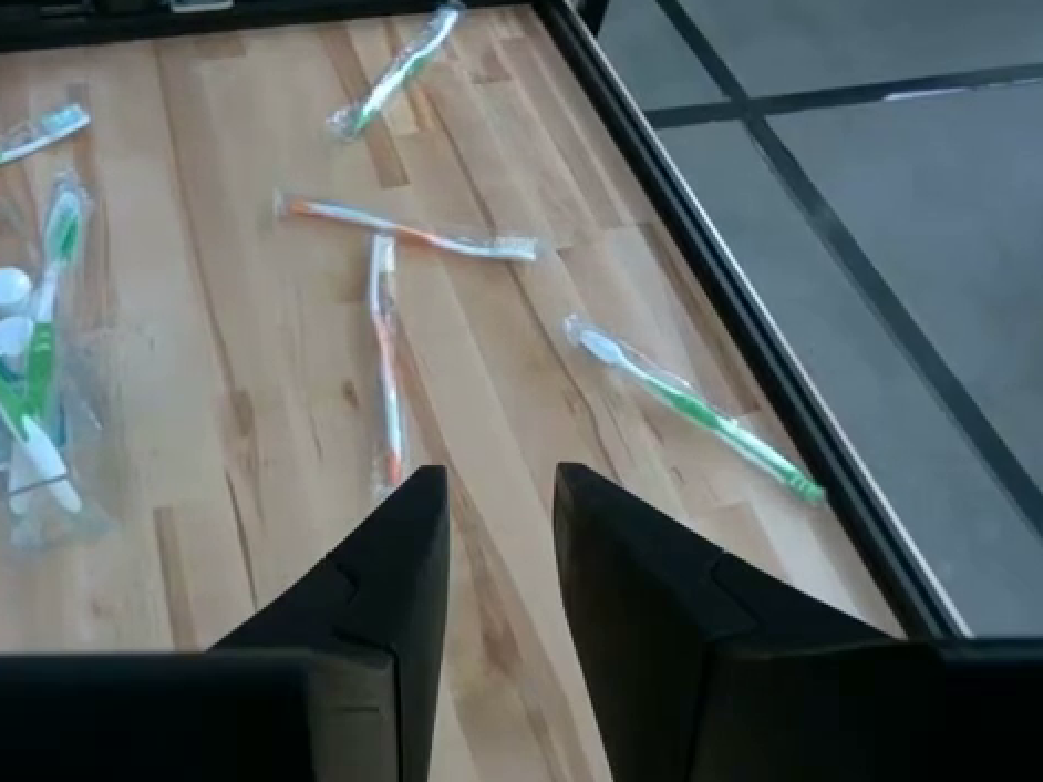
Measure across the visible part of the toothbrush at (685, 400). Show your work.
True span ≈ 19.9 cm
Endpoints: (566, 319), (822, 494)
Apparent span = √((822 − 566)² + (494 − 319)²) = 310 px
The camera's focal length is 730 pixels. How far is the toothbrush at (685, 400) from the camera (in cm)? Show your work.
Depth = focal length × true span / apparent span = 730 × 19.9 / 310 = 46.9 cm
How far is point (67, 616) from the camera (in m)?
0.375
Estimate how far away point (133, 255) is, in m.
0.491
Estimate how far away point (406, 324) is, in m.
0.491
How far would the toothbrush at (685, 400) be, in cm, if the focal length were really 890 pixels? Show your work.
Depth = focal length × true span / apparent span = 890 × 19.9 / 310 = 57.1 cm
